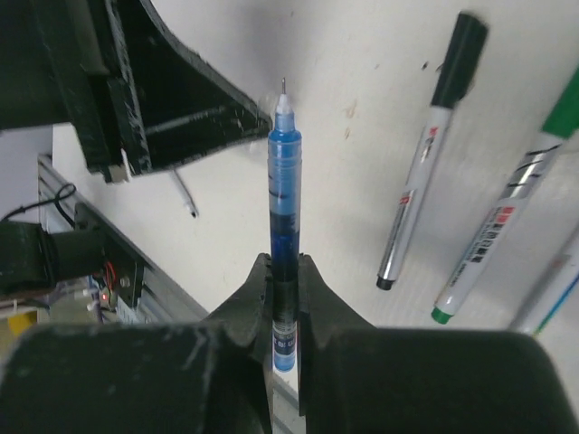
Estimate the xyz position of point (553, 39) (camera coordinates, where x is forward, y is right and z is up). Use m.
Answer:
(0.144, 0.108, 0.074)

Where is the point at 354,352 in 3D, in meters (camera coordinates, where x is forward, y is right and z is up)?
(0.033, 0.006, -0.012)

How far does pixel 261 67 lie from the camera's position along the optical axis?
252 millimetres

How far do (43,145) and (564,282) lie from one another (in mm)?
777

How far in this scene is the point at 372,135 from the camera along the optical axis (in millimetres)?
201

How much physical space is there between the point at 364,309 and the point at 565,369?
99 millimetres

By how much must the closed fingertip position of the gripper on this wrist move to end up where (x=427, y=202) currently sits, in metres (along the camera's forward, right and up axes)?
(0.035, 0.073, 0.026)

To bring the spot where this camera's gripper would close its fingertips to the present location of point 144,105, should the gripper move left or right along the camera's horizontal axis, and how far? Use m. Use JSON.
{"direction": "left", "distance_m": 0.067}

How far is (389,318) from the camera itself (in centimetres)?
20.5

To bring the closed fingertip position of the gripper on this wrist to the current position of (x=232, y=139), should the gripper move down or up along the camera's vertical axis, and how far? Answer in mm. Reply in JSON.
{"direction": "up", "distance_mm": 64}

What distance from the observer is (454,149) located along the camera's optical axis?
6.81 inches

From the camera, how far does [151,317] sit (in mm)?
405

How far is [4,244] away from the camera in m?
0.364

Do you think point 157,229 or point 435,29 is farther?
point 157,229

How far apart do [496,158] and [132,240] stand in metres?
0.383

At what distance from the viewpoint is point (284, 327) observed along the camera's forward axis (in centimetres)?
12.8

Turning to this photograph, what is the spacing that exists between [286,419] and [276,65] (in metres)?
0.268

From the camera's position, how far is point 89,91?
0.456 ft

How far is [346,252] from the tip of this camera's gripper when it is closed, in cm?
8.0

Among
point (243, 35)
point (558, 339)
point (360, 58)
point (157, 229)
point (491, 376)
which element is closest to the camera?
point (491, 376)

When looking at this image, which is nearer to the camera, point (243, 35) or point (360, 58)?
point (360, 58)

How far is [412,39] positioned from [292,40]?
0.084 m

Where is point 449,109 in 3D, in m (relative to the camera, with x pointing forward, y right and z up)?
(0.166, 0.075, 0.052)

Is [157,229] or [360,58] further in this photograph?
[157,229]

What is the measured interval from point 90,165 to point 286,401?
8.84 inches

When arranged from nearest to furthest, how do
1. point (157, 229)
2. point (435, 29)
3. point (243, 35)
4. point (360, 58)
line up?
point (435, 29) < point (360, 58) < point (243, 35) < point (157, 229)

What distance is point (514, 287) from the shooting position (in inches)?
6.35
